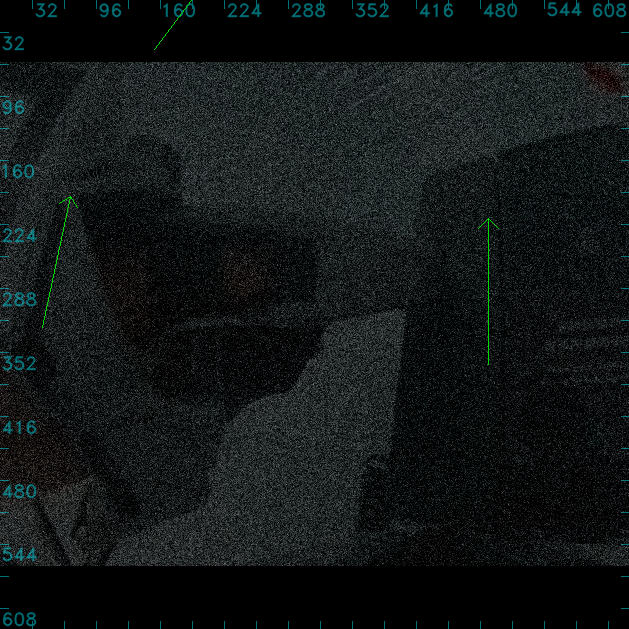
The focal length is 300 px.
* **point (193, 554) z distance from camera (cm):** 25
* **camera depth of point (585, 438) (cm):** 6
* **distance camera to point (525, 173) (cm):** 12
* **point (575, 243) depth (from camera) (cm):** 9
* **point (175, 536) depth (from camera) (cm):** 29
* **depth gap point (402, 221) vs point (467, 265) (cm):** 37
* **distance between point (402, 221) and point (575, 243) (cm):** 43
